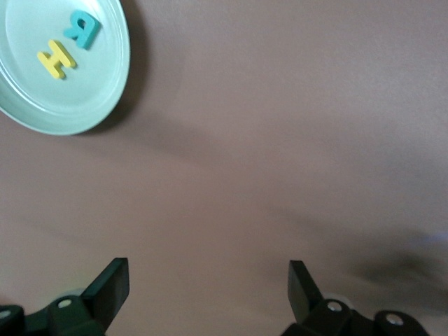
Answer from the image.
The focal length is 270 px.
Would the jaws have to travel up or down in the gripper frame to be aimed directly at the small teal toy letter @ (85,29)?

Up

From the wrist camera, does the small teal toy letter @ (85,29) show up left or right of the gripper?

Left

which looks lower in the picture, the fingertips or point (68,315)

Point (68,315)

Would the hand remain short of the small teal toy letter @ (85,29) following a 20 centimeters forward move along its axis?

Nope

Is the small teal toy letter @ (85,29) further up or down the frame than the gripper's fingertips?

Up

